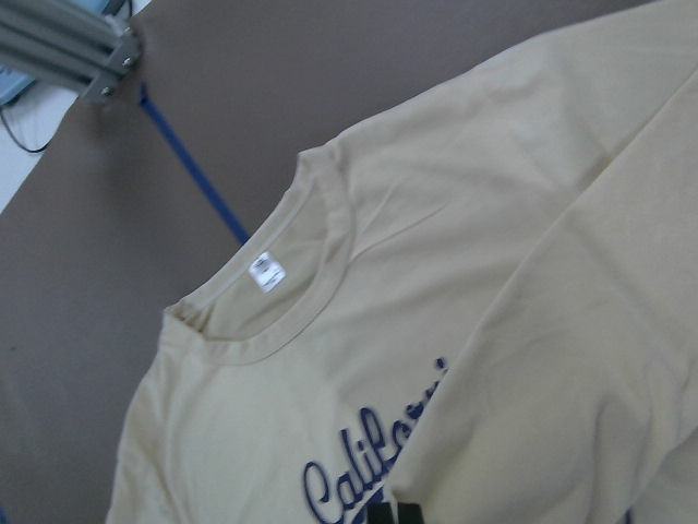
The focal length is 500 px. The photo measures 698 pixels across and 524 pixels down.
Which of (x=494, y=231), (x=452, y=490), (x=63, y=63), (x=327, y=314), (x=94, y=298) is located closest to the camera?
(x=452, y=490)

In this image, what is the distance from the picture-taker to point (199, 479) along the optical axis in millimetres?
398

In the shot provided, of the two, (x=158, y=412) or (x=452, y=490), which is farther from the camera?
(x=158, y=412)

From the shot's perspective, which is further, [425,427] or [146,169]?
[146,169]

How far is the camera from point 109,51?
1.403 ft

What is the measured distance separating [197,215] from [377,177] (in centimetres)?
16.0

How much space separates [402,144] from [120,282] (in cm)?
28.0

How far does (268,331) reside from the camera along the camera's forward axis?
0.381 meters

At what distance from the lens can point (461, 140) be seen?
0.324m

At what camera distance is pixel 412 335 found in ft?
1.091

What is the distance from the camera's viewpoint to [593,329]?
0.231m

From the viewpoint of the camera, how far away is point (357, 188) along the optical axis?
0.355m

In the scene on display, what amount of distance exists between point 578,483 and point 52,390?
468 mm

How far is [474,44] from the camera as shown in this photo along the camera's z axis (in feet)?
1.062

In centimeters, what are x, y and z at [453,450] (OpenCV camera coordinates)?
(4.2, 7.8, 20.7)

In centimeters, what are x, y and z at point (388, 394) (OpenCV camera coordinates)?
(2.6, 9.0, 33.7)

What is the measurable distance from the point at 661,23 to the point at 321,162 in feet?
0.729

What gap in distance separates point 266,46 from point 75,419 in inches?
14.73

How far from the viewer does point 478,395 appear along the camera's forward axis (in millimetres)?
219

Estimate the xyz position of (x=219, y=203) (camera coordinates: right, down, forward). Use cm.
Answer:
(-10.5, -4.6, 40.5)

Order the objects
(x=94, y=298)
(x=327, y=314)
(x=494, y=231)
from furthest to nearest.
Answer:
1. (x=94, y=298)
2. (x=327, y=314)
3. (x=494, y=231)

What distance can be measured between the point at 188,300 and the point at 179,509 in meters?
0.166

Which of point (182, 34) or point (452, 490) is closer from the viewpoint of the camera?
point (452, 490)
